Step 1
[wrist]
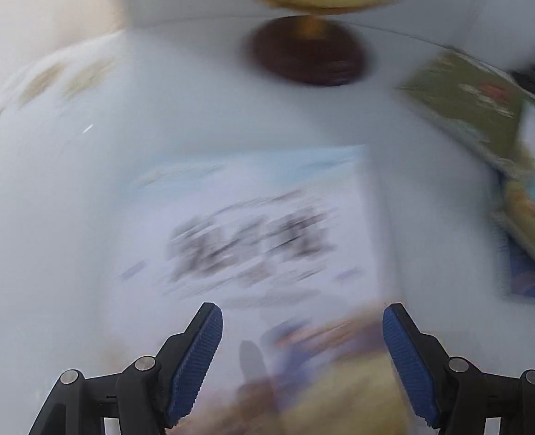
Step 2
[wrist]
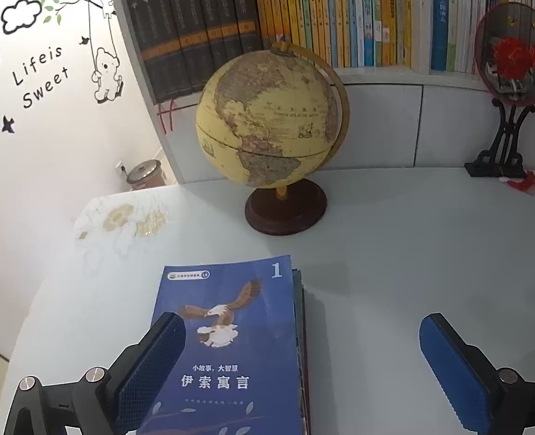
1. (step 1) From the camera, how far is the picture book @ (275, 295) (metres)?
0.156 metres
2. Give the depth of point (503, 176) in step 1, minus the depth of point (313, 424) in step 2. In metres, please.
-0.034 metres
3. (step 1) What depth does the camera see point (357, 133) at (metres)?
0.216 metres
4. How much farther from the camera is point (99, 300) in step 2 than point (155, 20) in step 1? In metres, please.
0.098 metres
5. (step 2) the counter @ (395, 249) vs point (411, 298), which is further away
the counter @ (395, 249)
